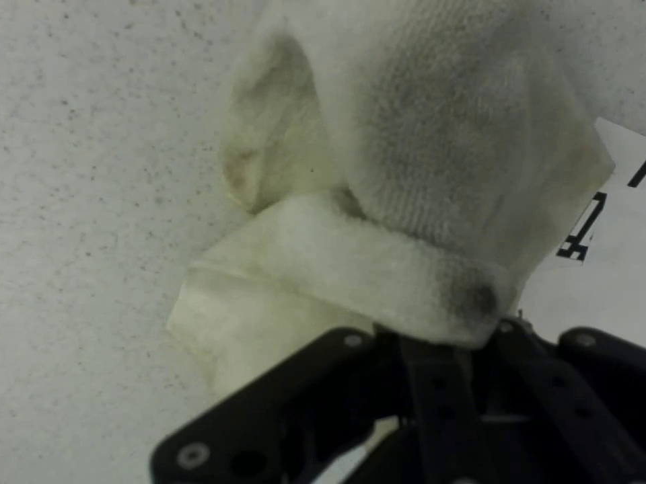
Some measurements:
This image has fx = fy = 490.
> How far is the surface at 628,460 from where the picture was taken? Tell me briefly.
Maybe 73 mm.
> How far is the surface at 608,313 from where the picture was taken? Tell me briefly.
Maybe 300 mm.
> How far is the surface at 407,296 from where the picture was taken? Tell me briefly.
Maybe 133 mm.
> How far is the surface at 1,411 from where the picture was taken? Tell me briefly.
Maybe 290 mm.
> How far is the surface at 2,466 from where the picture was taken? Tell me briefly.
Maybe 318 mm.
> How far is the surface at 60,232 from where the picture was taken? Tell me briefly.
Maybe 229 mm.
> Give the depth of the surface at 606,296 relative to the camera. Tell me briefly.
It's roughly 291 mm from the lens.
